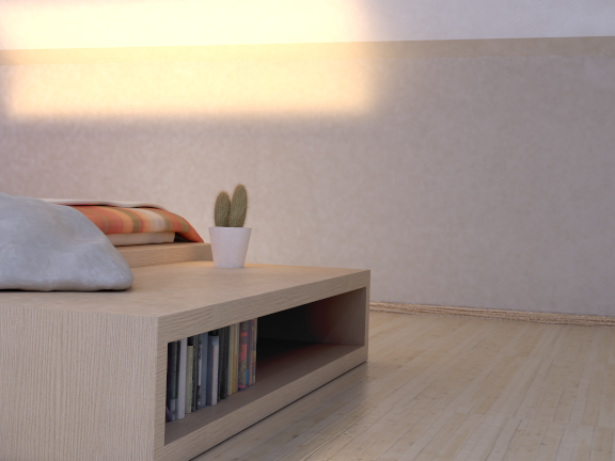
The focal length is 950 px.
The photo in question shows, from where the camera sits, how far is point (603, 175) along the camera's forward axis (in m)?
4.26

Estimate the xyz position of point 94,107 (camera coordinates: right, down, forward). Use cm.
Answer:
(-115, -67, 512)

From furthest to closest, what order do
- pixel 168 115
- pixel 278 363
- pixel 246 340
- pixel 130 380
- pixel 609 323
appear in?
1. pixel 168 115
2. pixel 609 323
3. pixel 278 363
4. pixel 246 340
5. pixel 130 380

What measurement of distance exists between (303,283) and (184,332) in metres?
0.74

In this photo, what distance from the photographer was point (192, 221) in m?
4.94

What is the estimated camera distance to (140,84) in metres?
5.02

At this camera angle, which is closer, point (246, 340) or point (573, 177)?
point (246, 340)

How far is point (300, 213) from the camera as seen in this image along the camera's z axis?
15.6 feet

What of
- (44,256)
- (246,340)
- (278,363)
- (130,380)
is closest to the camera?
(130,380)

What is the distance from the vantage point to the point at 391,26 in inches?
175

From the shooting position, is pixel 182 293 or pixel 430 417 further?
pixel 430 417

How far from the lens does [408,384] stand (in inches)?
110

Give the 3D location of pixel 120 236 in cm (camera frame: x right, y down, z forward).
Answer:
(-61, 2, 314)

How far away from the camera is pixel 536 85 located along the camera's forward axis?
4352 mm

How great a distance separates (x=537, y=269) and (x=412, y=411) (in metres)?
2.10

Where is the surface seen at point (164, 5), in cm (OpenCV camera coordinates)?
(-71, -113, 471)

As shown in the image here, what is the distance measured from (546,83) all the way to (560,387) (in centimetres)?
194

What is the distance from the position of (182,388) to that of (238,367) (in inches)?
12.9

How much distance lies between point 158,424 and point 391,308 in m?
2.87

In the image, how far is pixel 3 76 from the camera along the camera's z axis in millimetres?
5302

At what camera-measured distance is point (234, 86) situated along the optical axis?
4.85 metres

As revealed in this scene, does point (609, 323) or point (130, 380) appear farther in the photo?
point (609, 323)

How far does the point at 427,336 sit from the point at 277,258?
1201 millimetres
